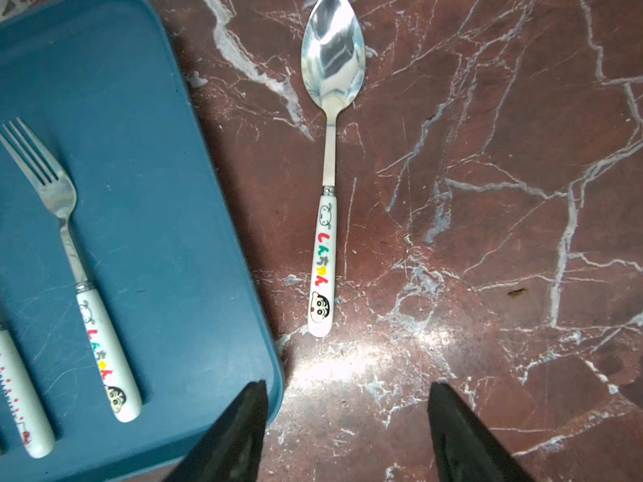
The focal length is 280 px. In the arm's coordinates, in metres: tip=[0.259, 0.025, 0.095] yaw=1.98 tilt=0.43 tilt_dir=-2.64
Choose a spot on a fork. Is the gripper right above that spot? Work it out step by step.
Fork: pixel (45, 174)
Spot straight below the gripper: (353, 319)
Offset right in the image ≈ -0.194 m
Offset up in the image ≈ 0.085 m
Image right, in the arm's axes = (cos(yaw), sin(yaw)) = (cos(1.98), sin(1.98)) = (-0.398, 0.917)
Image up, in the arm's axes = (-sin(yaw), cos(yaw)) = (-0.917, -0.398)
Move = offset right * image right + offset up * image up = -0.194 * (-0.398, 0.917) + 0.085 * (-0.917, -0.398) = (-0.001, -0.212) m
Target = tip + move = (0.259, 0.025) + (-0.001, -0.212) = (0.258, -0.187) m
Length of the move = sqrt((-0.001)^2 + (-0.212)^2) = 0.212 m
Lined up (within 0.02 m)? 0.212 >= 0.02, so no
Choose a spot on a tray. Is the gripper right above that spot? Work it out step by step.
Tray: pixel (75, 67)
Spot straight below the gripper: (353, 319)
Offset right in the image ≈ -0.175 m
Offset up in the image ≈ 0.148 m
Image right, in the arm's axes = (cos(yaw), sin(yaw)) = (cos(1.98), sin(1.98)) = (-0.398, 0.917)
Image up, in the arm's axes = (-sin(yaw), cos(yaw)) = (-0.917, -0.398)
Move = offset right * image right + offset up * image up = -0.175 * (-0.398, 0.917) + 0.148 * (-0.917, -0.398) = (-0.066, -0.219) m
Target = tip + move = (0.259, 0.025) + (-0.066, -0.219) = (0.193, -0.194) m
Length of the move = sqrt((-0.066)^2 + (-0.219)^2) = 0.229 m
Lined up (within 0.02 m)? 0.229 >= 0.02, so no
